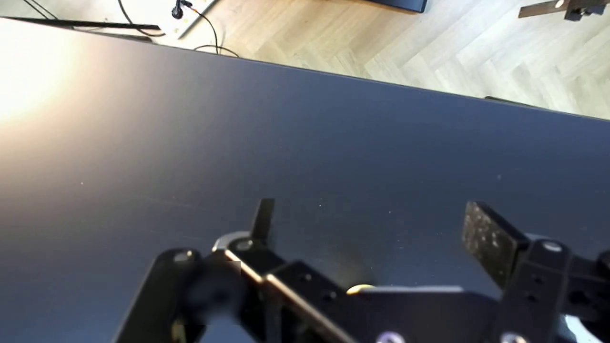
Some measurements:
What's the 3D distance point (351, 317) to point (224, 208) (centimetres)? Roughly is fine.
52 cm
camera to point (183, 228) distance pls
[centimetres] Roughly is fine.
58 cm
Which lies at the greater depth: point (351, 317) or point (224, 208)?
Point (224, 208)
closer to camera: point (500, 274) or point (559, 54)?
Point (500, 274)
